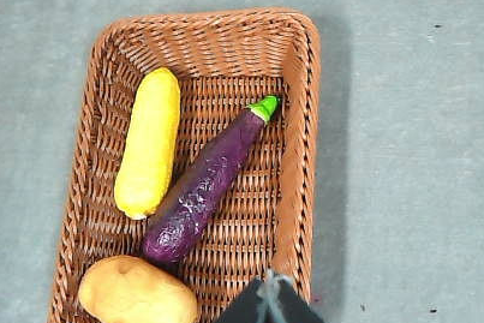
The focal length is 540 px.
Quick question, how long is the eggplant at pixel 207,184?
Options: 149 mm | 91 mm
149 mm
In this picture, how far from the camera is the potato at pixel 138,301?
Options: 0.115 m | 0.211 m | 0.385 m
0.385 m
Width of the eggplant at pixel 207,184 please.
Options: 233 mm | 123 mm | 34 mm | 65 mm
34 mm
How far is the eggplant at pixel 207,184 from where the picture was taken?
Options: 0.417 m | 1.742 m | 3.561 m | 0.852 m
0.417 m
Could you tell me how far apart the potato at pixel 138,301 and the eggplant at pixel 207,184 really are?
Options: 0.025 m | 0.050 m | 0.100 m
0.100 m
